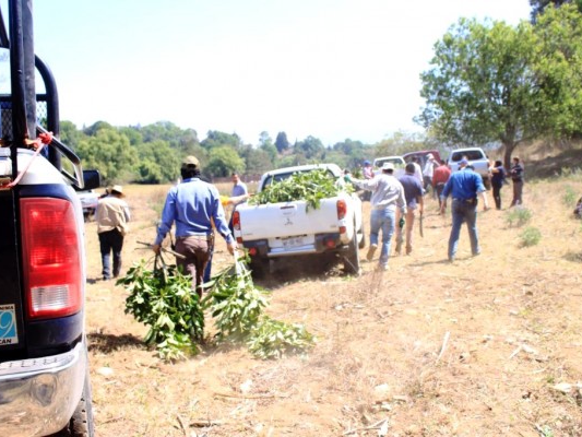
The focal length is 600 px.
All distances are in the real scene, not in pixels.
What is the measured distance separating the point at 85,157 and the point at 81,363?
2500 inches

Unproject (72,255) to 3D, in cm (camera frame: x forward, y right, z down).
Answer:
(268, -97, 16)

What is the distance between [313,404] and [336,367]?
74 cm

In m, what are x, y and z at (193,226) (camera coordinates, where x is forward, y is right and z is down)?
(6.24, -1.01, 0.09)

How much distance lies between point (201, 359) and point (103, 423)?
154 cm

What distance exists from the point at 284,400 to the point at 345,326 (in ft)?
6.60

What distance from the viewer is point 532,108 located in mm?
28229

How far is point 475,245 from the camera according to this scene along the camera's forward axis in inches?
404

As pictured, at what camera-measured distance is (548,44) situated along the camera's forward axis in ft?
91.7

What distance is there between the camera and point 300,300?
795 cm

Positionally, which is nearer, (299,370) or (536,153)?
(299,370)

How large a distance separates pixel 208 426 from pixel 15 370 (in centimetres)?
212

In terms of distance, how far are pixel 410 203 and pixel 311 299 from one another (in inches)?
160

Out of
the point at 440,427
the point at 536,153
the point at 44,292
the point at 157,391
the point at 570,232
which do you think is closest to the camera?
the point at 44,292

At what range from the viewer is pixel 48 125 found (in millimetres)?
5610

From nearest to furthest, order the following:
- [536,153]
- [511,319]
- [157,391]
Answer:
1. [157,391]
2. [511,319]
3. [536,153]

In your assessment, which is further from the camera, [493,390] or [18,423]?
[493,390]

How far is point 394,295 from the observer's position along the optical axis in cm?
764

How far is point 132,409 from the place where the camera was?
14.7 feet

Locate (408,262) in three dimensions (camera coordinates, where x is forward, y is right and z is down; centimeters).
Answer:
(1033, 204, 77)

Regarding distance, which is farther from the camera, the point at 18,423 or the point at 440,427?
the point at 440,427

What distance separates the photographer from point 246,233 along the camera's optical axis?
889 cm

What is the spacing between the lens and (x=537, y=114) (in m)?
28.3
